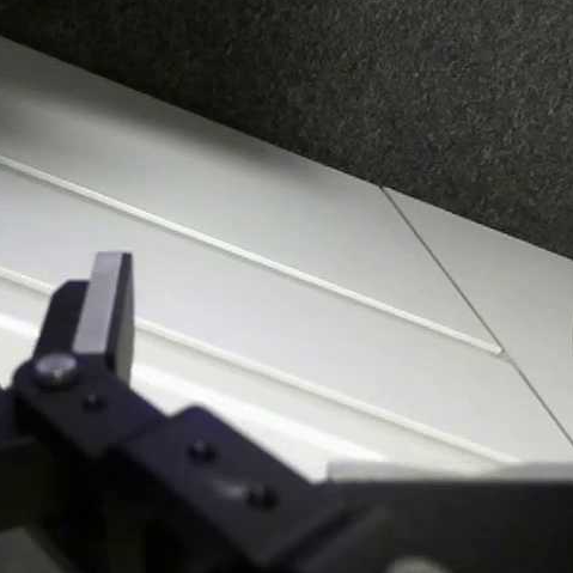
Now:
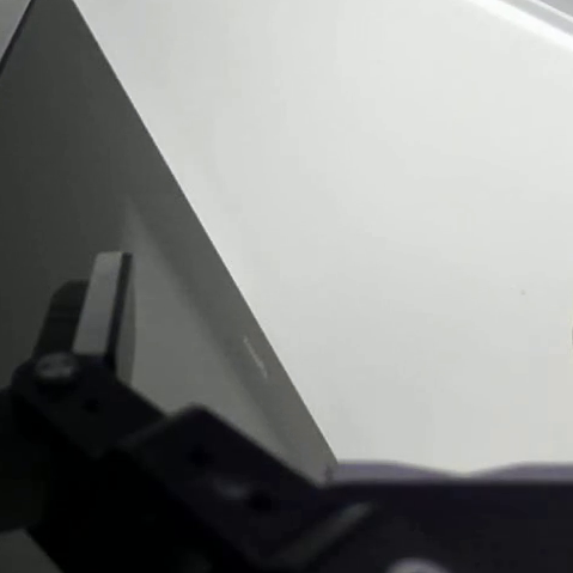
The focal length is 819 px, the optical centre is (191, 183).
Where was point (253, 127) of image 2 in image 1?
hidden
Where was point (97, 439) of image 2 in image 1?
on the gripper
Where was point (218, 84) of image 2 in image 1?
hidden
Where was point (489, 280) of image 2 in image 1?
out of view
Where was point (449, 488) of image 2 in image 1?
on the gripper
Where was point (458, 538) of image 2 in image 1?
on the gripper
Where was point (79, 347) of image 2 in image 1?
on the gripper
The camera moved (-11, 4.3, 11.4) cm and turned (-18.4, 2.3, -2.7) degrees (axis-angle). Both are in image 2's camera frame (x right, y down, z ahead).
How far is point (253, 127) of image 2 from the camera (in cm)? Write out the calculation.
Same point in image 1: hidden, so can't triangulate
Depth ~ 32.9 cm
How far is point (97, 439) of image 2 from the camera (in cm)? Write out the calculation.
Same point in image 1: it moves with the camera, so can't triangulate
Depth ~ 9.8 cm
